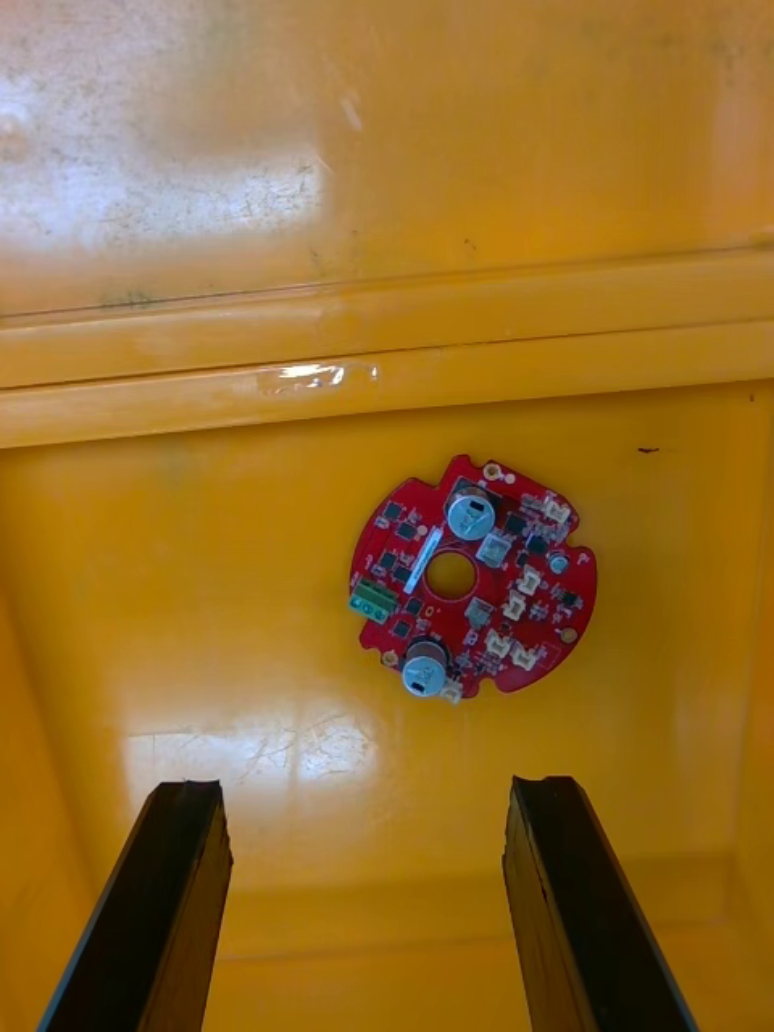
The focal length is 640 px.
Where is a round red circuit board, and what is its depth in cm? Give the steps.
Position in the image: (528, 600)
Edges: (390, 666), (556, 493)
Apparent size = sqrt((556 - 390)^2 + (666 - 493)^2) = 240 px
True size ≈ 9.3 cm
Distance = focal length * true size / apparent size = 640 * 9.3 / 240 = 24.8 cm
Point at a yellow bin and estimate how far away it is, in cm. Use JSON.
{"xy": [176, 295], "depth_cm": 21.8}
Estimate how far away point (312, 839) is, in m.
0.29
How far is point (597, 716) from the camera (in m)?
0.27
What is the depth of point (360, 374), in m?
0.16
